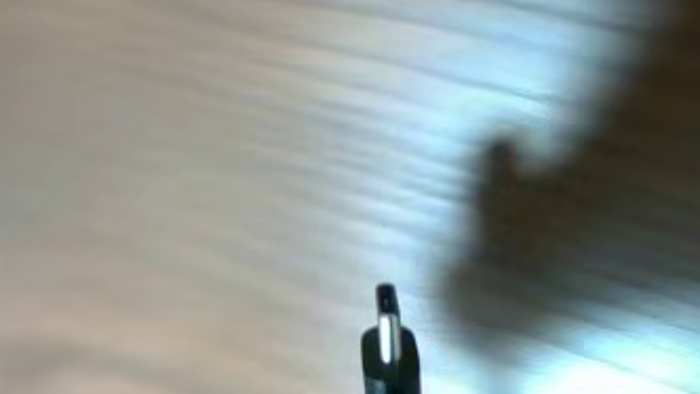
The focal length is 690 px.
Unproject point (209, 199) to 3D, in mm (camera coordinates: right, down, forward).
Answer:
(-22, 0, 108)

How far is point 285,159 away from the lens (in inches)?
3.84

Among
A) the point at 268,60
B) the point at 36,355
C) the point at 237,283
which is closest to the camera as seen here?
the point at 268,60

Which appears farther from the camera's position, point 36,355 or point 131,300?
point 36,355

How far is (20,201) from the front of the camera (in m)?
0.13

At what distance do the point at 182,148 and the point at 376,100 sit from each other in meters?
0.03

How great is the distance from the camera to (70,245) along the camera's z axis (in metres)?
0.13

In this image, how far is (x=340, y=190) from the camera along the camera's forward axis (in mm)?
97

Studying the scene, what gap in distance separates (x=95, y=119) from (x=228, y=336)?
0.145 feet

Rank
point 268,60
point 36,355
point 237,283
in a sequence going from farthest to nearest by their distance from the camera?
point 36,355
point 237,283
point 268,60

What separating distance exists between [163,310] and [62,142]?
0.117 ft

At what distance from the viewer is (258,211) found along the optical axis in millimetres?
105

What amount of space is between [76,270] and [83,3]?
57mm

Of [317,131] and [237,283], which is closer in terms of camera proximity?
[317,131]

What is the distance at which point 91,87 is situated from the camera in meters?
0.10

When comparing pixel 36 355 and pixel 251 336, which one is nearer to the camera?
pixel 251 336

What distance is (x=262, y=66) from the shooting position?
9.0 cm

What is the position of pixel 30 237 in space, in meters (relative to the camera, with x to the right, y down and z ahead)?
(-0.061, 0.008, 0.132)

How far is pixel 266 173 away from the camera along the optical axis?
101mm

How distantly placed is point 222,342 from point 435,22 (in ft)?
0.25

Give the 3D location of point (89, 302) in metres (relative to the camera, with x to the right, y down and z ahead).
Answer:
(-0.052, 0.021, 0.137)

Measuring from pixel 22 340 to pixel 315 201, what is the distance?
3.76 inches

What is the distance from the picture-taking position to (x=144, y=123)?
104 mm
